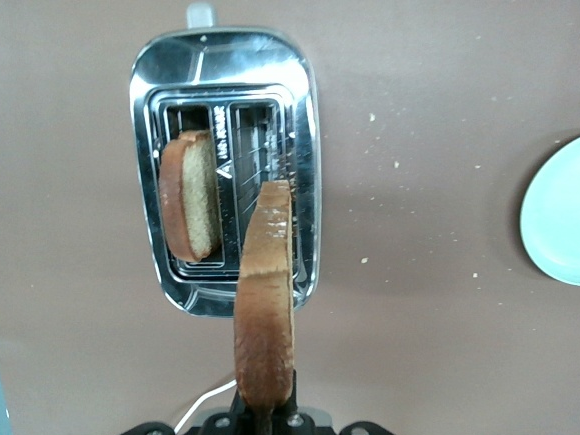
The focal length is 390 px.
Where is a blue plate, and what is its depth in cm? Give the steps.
Position in the image: (565, 205)
Opposite edges: (564, 146), (564, 281)
Size in pixels = 281 - 146 = 135 px
Physical size ≈ 17.4 cm
Distance from the camera = focal length * physical size / size in pixels = 390 * 17.4 / 135 = 50.3 cm
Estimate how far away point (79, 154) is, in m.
0.510
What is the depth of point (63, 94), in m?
0.486
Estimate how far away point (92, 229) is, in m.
0.543
